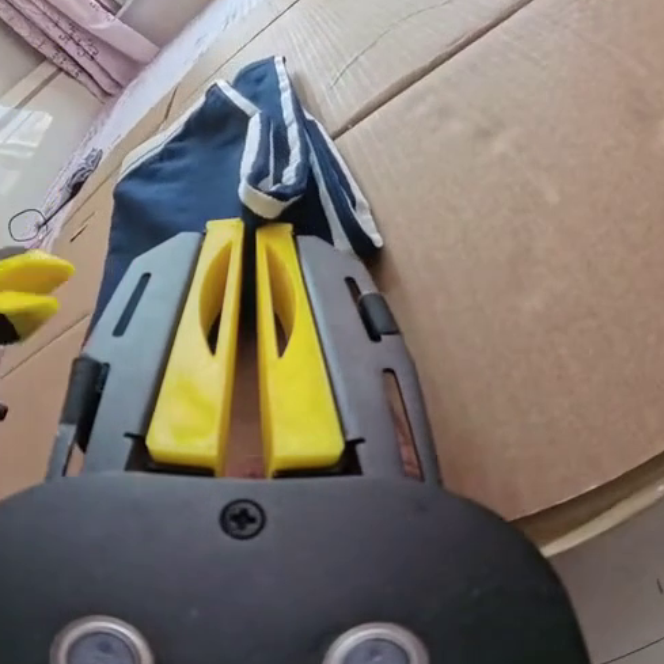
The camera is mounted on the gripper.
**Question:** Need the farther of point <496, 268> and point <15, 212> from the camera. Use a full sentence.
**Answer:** Between point <496, 268> and point <15, 212>, the more distant from the lens is point <15, 212>.

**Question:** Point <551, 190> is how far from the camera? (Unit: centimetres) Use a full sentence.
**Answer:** Looking through the camera, point <551, 190> is about 24.9 cm away.

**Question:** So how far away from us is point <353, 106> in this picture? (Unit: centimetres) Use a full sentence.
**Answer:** Point <353, 106> has a depth from the camera of 43.4 cm.

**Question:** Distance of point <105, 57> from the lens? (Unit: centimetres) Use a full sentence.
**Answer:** Looking through the camera, point <105, 57> is about 286.9 cm away.

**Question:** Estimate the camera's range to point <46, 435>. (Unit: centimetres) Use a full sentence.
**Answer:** From the lens, point <46, 435> is about 57.7 cm away.

